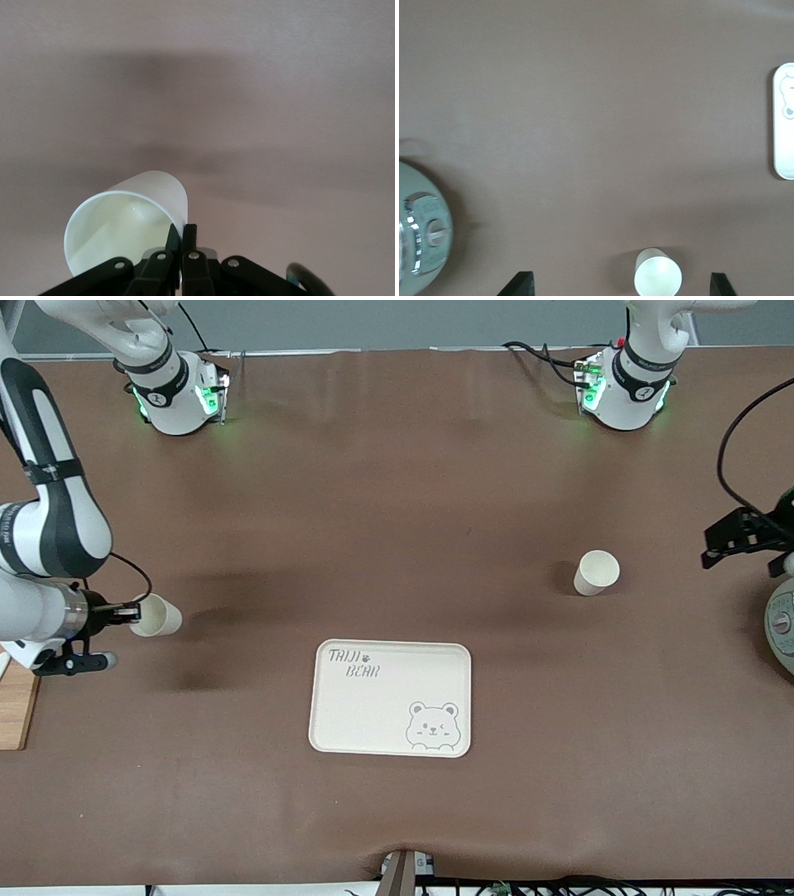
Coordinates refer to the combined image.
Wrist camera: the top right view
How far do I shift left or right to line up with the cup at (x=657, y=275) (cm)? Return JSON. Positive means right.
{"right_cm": 3.8}
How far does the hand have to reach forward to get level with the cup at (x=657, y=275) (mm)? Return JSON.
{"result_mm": 314}
